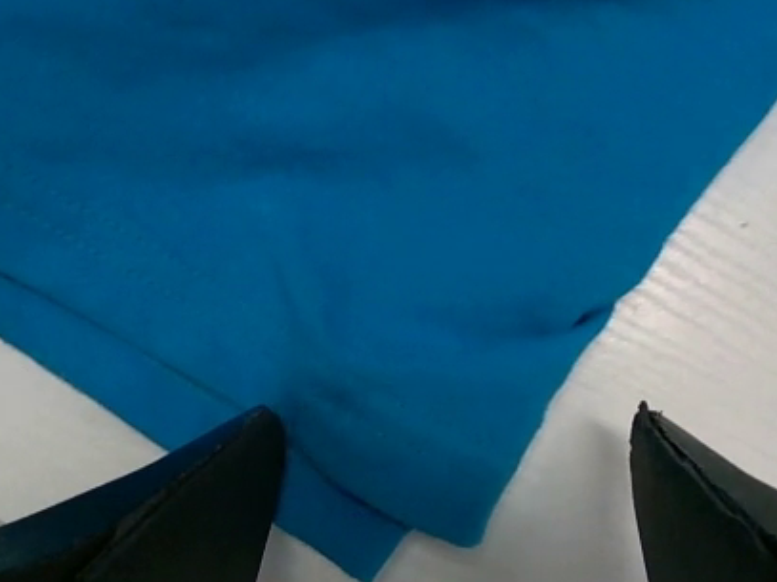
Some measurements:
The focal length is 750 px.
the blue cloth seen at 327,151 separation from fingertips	6 centimetres
